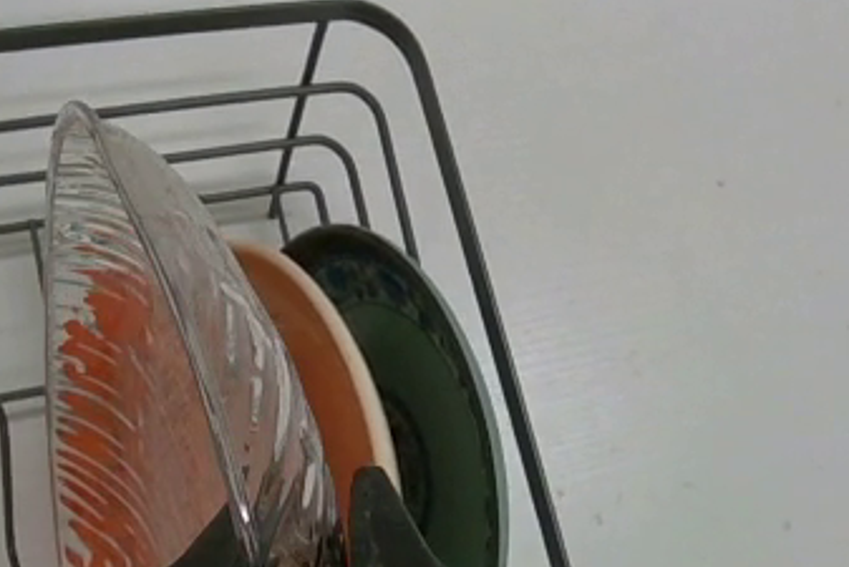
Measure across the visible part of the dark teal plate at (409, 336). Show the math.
Physical size: about 10.8 cm
Edge pixels: (342, 226), (504, 565)
Size in pixels = sqrt((504 - 342)^2 + (565 - 226)^2) = 376 px
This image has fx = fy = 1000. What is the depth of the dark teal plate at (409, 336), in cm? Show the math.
Distance = focal length * physical size / size in pixels = 1000 * 10.8 / 376 = 28.7 cm
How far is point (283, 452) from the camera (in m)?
0.130
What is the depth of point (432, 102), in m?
0.301
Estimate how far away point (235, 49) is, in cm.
41.5
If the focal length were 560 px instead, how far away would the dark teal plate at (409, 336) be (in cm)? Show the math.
Distance = focal length * physical size / size in pixels = 560 * 10.8 / 376 = 16.1 cm
